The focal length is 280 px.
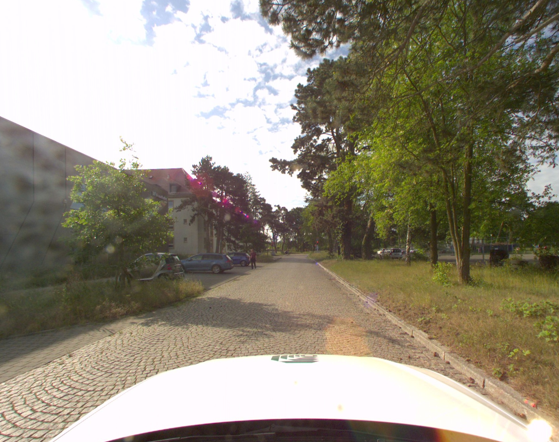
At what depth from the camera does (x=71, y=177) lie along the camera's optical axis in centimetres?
1066

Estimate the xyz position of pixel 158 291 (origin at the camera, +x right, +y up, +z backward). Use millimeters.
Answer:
(-3643, -2104, -8510)

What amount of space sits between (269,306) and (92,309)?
4384 millimetres

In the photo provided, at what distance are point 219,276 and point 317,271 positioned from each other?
23.4 ft

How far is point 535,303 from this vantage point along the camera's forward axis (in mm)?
5403

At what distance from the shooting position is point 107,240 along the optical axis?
9849mm

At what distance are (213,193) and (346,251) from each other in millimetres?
27070

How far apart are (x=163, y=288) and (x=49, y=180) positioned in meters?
20.0

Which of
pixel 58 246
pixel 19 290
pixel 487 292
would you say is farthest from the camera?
pixel 58 246

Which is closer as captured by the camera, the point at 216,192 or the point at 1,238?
the point at 1,238

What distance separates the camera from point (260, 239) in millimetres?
42413

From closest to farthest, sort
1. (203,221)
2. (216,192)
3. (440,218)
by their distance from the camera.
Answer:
(440,218)
(216,192)
(203,221)

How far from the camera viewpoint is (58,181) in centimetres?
2358

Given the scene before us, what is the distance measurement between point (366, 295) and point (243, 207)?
44.3 meters

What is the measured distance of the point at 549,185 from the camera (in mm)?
10849

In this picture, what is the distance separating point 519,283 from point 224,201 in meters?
44.5

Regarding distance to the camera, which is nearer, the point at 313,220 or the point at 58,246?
the point at 58,246

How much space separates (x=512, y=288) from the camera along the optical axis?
7.91 m

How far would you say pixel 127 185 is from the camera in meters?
10.2

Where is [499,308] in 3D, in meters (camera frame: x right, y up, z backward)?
(4.18, -1.63, -5.07)

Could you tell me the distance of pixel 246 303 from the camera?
326 inches

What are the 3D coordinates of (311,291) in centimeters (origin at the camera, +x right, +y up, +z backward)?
(121, -262, -1040)

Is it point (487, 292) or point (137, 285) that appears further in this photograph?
point (137, 285)
